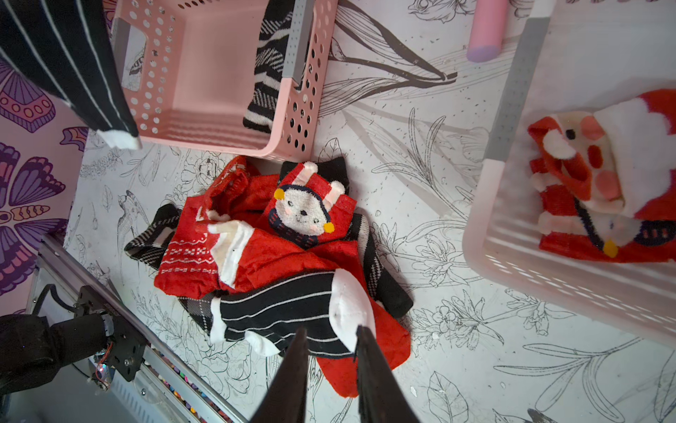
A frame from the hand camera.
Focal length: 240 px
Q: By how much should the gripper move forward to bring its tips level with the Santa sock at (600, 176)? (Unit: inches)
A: 3.8 in
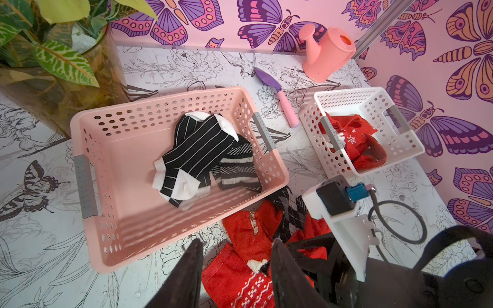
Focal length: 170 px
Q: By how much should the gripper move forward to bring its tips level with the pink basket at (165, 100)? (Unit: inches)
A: 9.8 in
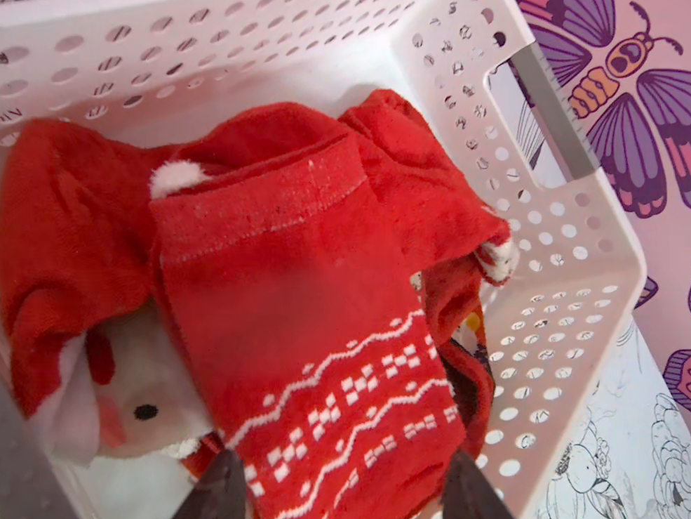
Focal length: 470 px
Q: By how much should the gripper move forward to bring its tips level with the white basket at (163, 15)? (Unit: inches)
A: 3.9 in
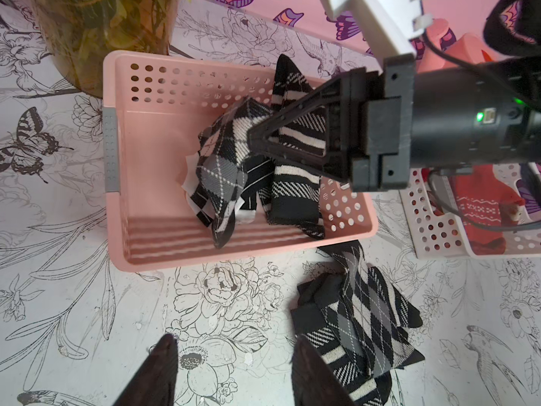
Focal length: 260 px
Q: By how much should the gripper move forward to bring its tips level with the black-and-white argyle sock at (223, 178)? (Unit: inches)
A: 5.7 in
